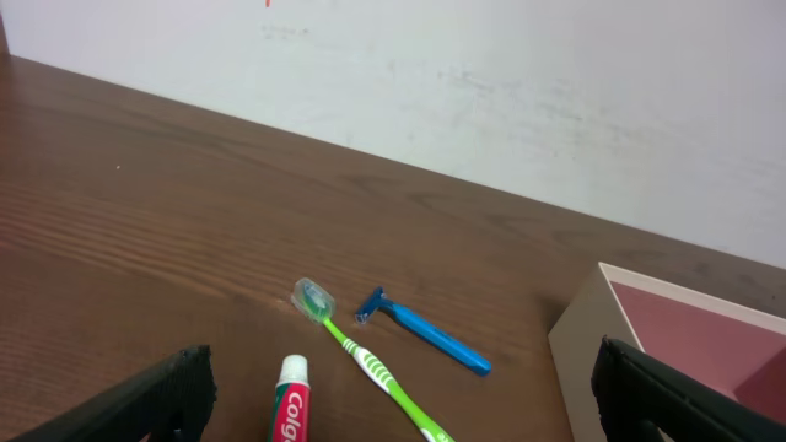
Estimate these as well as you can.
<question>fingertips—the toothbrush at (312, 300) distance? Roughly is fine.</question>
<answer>Roughly 231 millimeters</answer>
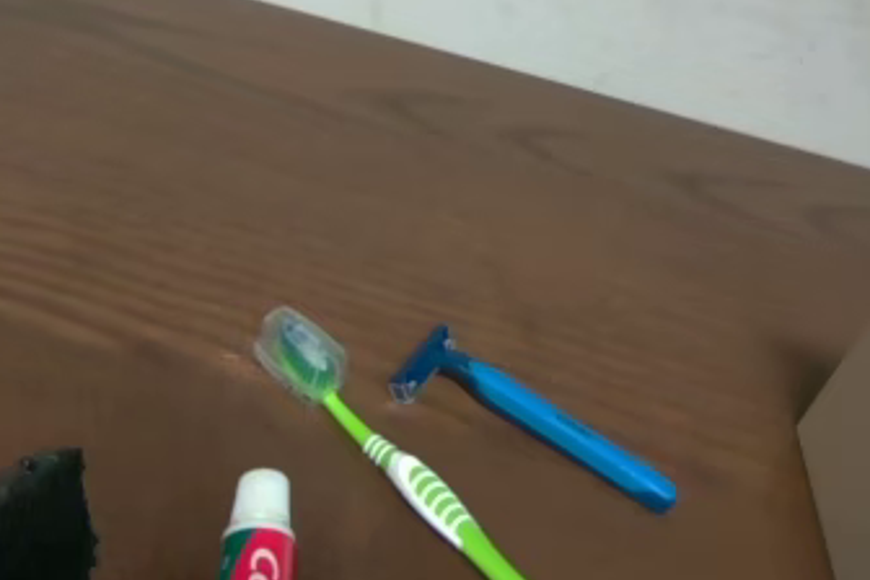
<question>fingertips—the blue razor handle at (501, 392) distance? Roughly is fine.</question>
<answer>Roughly 236 millimeters</answer>
